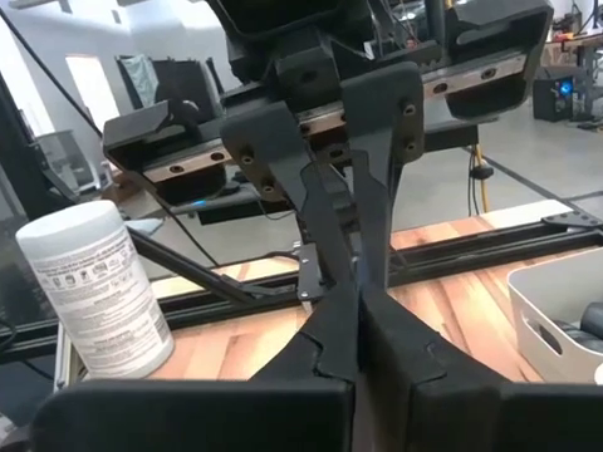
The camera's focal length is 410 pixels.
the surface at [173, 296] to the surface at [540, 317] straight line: 520 millimeters
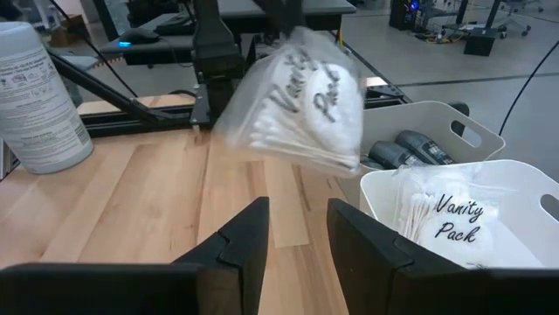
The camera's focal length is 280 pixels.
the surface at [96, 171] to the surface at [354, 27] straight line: 5375 millimeters
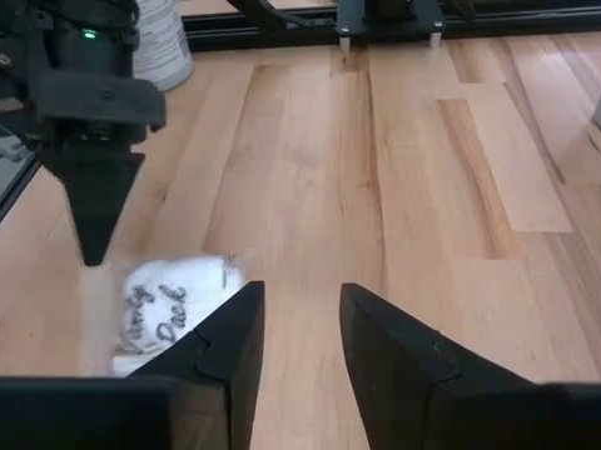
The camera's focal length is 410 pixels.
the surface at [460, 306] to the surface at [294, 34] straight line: 397 millimeters
